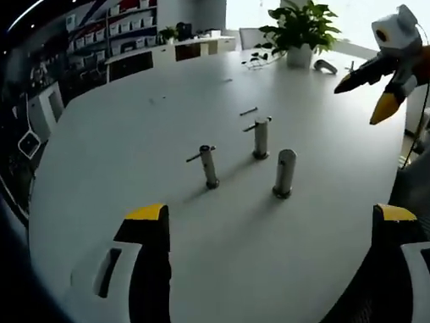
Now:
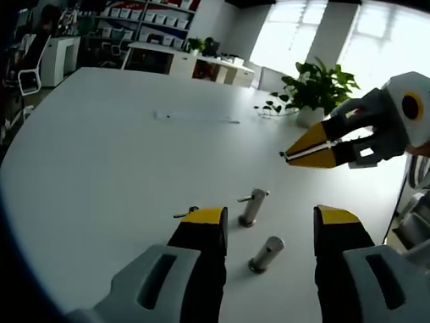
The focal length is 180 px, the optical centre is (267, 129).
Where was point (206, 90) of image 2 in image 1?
[193, 65]
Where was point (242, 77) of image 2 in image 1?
[224, 46]
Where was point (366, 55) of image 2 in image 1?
out of view
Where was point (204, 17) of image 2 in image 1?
[166, 6]
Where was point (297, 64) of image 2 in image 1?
[269, 11]
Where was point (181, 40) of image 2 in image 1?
[153, 36]
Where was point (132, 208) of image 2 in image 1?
[153, 180]
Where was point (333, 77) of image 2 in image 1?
[309, 13]
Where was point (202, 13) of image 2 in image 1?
[164, 4]
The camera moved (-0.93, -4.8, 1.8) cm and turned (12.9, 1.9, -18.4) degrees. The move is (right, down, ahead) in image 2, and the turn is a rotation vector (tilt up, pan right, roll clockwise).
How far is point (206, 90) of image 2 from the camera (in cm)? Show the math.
In image 1: (193, 65)
Lens distortion: too large to triangulate
Depth by eye ≈ 88.1 cm
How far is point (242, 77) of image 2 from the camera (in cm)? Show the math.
In image 1: (224, 46)
Lens distortion: too large to triangulate
Depth by eye ≈ 328.2 cm
